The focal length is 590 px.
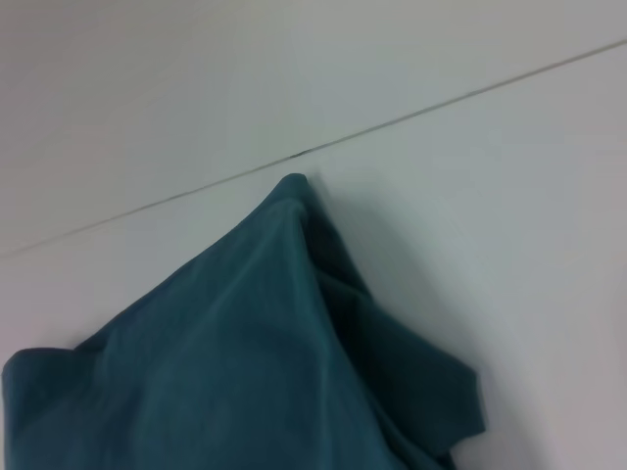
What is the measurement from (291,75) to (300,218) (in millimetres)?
135

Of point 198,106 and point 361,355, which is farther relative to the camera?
point 198,106

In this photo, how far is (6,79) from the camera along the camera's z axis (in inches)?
26.30

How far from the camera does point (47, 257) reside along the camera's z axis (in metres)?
0.492

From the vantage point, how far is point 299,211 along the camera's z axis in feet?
1.120

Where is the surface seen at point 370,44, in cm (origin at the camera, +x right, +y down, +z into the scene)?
(3.4, -12.7, 39.3)

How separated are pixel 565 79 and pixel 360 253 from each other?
0.140m

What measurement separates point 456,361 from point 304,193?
5.67 inches

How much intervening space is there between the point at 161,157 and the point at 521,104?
27.4 centimetres

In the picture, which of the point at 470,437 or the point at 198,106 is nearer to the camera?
the point at 470,437

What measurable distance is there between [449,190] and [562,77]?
0.081 meters

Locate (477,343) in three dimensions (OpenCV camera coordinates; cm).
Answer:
(7.4, 5.0, 28.0)

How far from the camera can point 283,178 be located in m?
0.379

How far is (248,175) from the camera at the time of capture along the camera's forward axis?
40.6 cm

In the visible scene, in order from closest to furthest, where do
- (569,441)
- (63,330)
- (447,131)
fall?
(569,441) < (447,131) < (63,330)

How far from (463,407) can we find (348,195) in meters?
0.141

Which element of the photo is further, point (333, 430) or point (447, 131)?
point (447, 131)

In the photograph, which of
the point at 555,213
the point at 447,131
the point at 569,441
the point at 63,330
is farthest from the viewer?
the point at 63,330

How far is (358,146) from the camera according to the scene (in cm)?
36.6

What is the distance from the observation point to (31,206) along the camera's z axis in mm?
536

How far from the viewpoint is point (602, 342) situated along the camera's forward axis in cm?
25.3

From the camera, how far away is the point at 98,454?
321mm

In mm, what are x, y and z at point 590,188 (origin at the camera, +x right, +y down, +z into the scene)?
(127, -23, 282)
